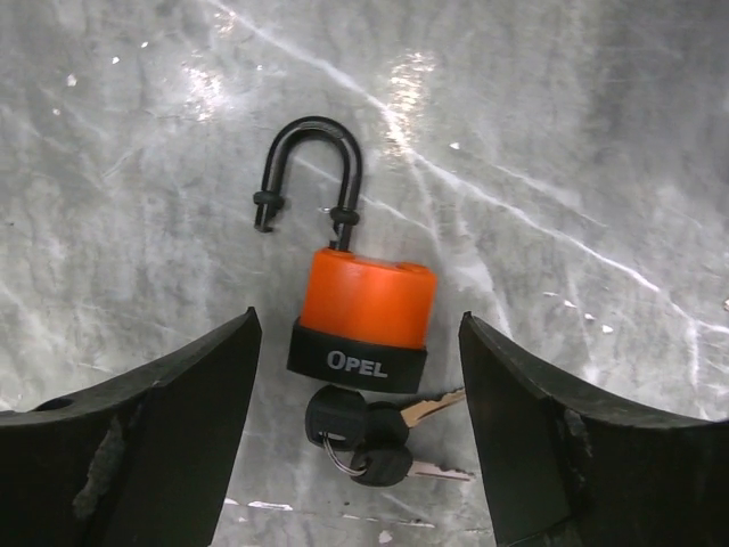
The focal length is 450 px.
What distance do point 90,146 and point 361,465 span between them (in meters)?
0.147

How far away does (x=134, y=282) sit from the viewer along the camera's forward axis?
158 mm

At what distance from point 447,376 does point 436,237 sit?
0.182ft

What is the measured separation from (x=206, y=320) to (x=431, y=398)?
0.298 ft

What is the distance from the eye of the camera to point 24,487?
55mm

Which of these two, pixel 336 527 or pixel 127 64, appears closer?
pixel 127 64

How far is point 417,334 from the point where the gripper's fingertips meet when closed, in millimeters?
20

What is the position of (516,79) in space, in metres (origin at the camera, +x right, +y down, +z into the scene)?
(0.049, -0.065, 0.151)

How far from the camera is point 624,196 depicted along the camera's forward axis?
16.4cm

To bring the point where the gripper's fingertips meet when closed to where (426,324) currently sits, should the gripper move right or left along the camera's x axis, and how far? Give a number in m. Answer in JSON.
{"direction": "right", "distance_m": 0.024}

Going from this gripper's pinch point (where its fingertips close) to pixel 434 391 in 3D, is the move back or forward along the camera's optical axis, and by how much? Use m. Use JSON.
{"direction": "forward", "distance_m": 0.028}

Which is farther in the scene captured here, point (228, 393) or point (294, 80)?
point (294, 80)

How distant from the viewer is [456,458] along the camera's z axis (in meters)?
0.185

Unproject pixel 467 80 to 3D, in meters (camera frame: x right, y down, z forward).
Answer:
(0.032, -0.064, 0.150)

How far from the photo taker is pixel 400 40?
145 mm

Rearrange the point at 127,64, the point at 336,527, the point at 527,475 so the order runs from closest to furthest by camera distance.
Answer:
the point at 527,475, the point at 127,64, the point at 336,527

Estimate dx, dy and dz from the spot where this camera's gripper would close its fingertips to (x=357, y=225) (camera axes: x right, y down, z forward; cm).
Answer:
(0.0, -3.5, 0.9)

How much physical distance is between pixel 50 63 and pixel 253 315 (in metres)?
0.101

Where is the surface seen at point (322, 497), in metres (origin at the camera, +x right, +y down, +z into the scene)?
(-0.021, 0.094, 0.185)

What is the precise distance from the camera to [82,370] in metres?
0.164

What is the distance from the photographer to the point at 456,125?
0.153 metres

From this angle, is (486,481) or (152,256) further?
(152,256)

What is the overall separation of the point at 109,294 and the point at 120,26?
0.088 metres

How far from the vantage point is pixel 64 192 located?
5.85 inches

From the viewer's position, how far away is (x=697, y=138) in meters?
0.160

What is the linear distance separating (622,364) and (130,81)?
0.682 ft

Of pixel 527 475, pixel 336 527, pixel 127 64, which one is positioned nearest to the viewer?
pixel 527 475
